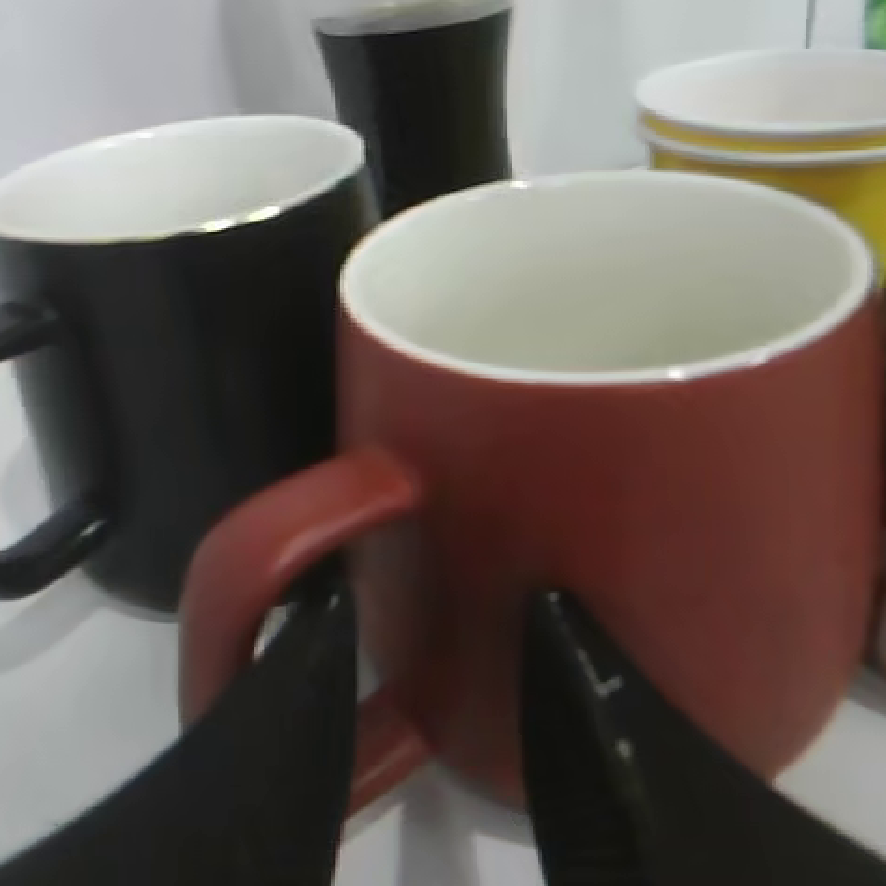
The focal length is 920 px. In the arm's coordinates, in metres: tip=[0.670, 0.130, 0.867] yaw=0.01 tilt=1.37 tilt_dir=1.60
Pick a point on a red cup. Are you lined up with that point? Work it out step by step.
Red cup: pixel (623, 494)
Where the gripper would land if lowered straight down: (460, 865)
Gap right in the picture ≈ 0.025 m
Gap up in the picture ≈ 0.005 m
Picture right, in the arm's axes = (cos(yaw), sin(yaw)) = (cos(0.01), sin(0.01)) = (1.000, 0.010)
Picture up, in the arm's axes = (-sin(yaw), cos(yaw)) = (-0.010, 1.000)
Move = gap right × picture right + gap up × picture up = 0.025 × (1.000, 0.010) + 0.005 × (-0.010, 1.000) = (0.025, 0.005) m
New position = tip + move = (0.670, 0.130) + (0.025, 0.005) = (0.695, 0.135) m
Length of the move = √(0.025² + 0.005²) = 0.025 m
Lined up (within 0.02 m)? 0.025 ≥ 0.02, so no
